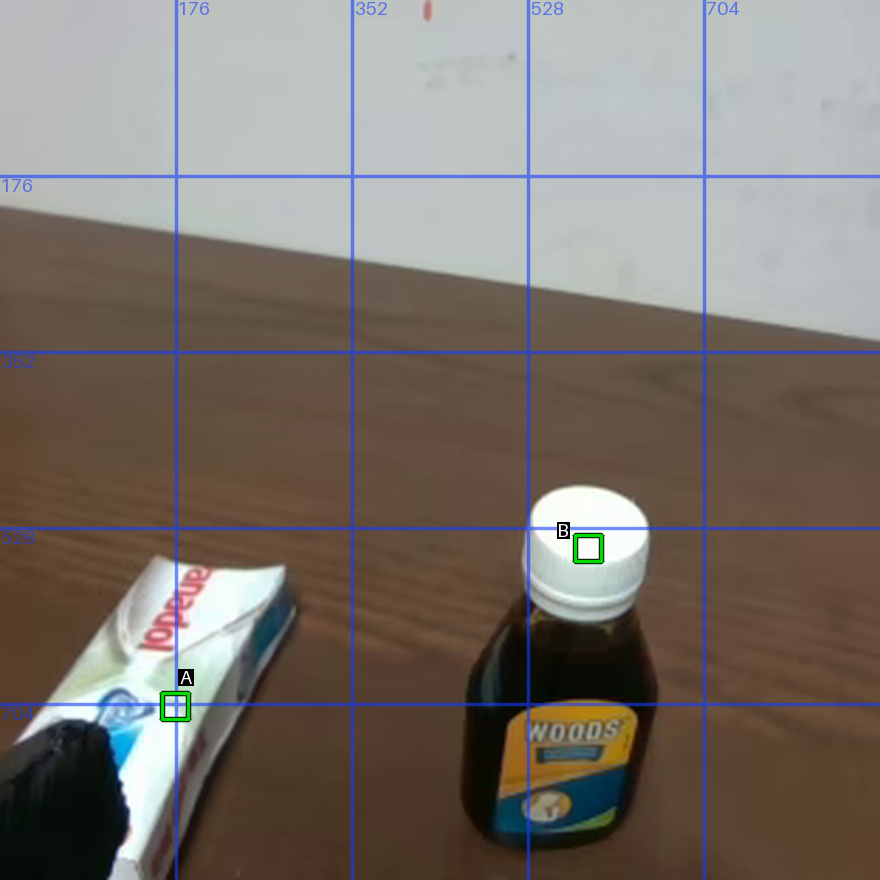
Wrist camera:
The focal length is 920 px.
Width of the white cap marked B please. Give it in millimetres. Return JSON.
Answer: {"result_mm": 28}
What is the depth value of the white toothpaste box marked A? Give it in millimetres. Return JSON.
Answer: {"result_mm": 262}
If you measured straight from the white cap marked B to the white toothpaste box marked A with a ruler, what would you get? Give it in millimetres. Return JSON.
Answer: {"result_mm": 135}
